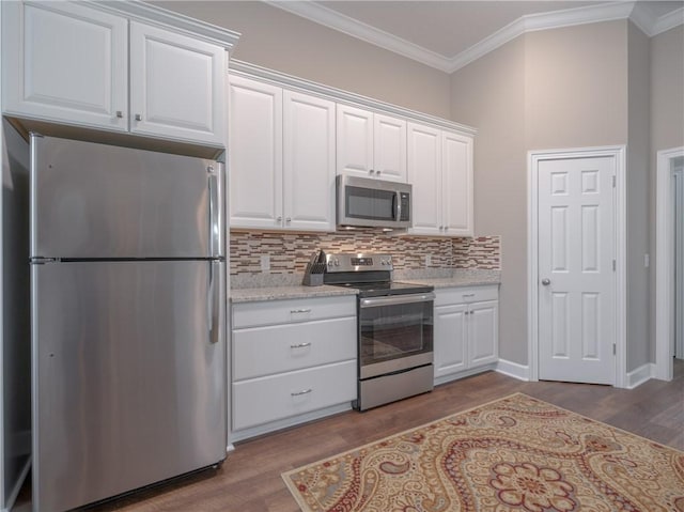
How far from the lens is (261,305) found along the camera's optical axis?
223 cm

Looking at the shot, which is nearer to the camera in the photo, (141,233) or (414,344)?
(141,233)

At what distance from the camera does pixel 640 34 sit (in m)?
3.17

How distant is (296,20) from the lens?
10.1ft

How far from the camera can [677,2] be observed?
3014 mm

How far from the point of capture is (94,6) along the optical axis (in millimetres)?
1696

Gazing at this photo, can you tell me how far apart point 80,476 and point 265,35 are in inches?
123

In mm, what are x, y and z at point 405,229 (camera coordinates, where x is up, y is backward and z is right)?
(244, -3289, 581)

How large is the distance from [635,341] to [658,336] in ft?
1.04

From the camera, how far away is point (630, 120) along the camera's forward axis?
305cm

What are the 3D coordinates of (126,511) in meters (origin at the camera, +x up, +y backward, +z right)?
(-1.16, -1.64, -0.98)

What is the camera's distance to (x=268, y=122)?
8.32 ft

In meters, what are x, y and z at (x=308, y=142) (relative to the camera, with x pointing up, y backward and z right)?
(0.85, -2.71, -0.25)

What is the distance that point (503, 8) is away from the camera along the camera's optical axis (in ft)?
10.2

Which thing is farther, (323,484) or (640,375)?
(640,375)

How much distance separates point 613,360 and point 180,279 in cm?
347

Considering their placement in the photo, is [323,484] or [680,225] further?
[680,225]

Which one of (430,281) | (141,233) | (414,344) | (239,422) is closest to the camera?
(141,233)

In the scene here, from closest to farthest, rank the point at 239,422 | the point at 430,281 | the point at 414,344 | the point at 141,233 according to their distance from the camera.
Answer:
the point at 141,233
the point at 239,422
the point at 414,344
the point at 430,281

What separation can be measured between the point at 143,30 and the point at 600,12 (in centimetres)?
353

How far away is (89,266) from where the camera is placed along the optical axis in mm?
1569

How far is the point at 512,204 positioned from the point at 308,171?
1.99m

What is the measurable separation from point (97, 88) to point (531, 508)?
2.80 metres
